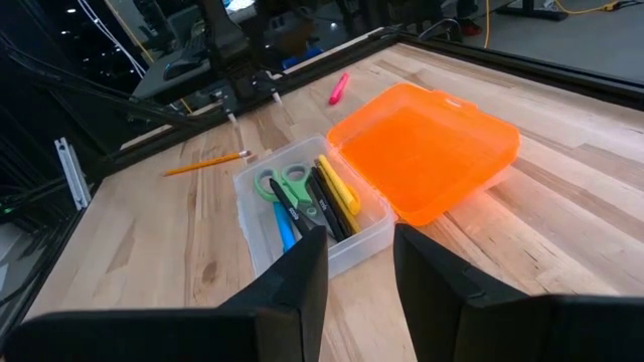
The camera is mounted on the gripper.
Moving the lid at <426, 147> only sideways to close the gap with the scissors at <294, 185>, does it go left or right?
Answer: Left
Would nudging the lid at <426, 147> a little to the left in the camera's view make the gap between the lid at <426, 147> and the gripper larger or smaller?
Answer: Smaller
